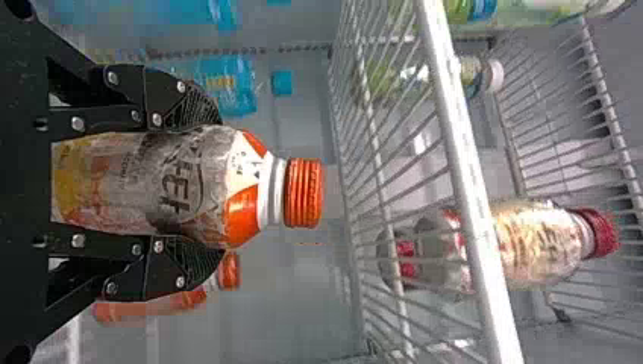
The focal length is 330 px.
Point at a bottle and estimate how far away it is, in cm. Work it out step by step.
Position in the image: (197, 184)
Edges: (187, 132), (187, 235)
Apparent size = 235 − 132 = 103 px
Real size ≈ 4.3 cm
Distance from the camera = focal length × real size / apparent size = 330 × 4.3 / 103 = 13.8 cm
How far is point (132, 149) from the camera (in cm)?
14.1
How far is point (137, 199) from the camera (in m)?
0.135
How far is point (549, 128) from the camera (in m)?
0.458
